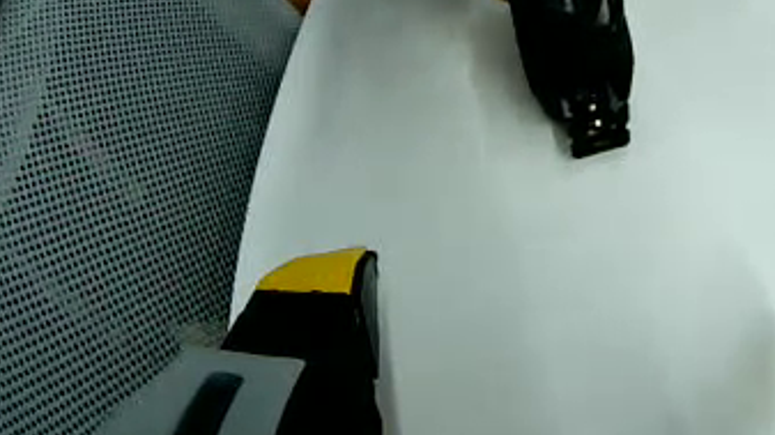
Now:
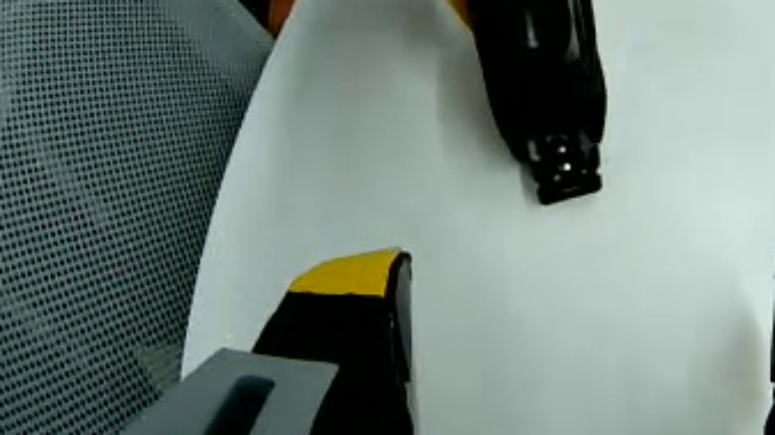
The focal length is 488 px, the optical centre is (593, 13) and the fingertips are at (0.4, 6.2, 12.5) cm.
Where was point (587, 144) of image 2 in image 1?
[616, 102]
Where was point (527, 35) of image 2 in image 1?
[564, 1]
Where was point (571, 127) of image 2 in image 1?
[601, 87]
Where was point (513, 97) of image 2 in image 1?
[546, 59]
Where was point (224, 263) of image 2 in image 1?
[263, 234]
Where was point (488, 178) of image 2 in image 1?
[522, 136]
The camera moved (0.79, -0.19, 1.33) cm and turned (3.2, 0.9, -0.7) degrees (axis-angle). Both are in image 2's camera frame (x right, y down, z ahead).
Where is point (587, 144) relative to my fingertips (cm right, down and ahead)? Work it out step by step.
In image 1: (616, 102)
Lens distortion: small
With the camera's turn undone = (616, 102) rotated by (-3.2, -0.9, 0.7) degrees = (607, 131)
Shift in x = 607 - 587 = 20 px
Pixels from centre = 607 - 593 = 14 px
Depth = (focal length * move right - pixels from centre * move ahead) / shift = (488 * 0.79 - 14 * 1.33) / 20 = (385.52 - 18.62) / 20 = 366.9 / 20 = 18.3 cm
Right of the camera ~ -0.2 cm
Down from the camera ~ 5.1 cm
From the fingertips = (right, down, depth) - fingertips = (-0.2, 5.1, 18.3) - (0.4, 6.2, 12.5) = (-0.6, -1.1, 5.8) cm
Would closing now pinch that exact spot? no
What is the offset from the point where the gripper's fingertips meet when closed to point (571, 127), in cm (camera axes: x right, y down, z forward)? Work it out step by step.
In image 1: (601, 87)
Lens distortion: small
With the camera's turn undone = (601, 87) rotated by (-3.2, -0.9, 0.7) degrees = (592, 115)
Shift in x = 592 - 571 = 21 px
Pixels from centre = 592 - 593 = -1 px
Depth = (focal length * move right - pixels from centre * move ahead) / shift = (488 * 0.79 - (-1) * 1.33) / 21 = (385.52 - (-1.33)) / 21 = 386.85 / 21 = 18.4 cm
Right of the camera = (x - centre x) * depth / focal length = (571 - 593) * 18.4 / 488 = -0.8 cm
Down from the camera = (y - centre y) * depth / focal length = (127 - 13) * 18.4 / 488 = 4.3 cm
From the fingertips = (right, down, depth) - fingertips = (-0.8, 4.3, 18.4) - (0.4, 6.2, 12.5) = (-1.2, -1.9, 5.9) cm
Would closing now pinch that exact spot? no
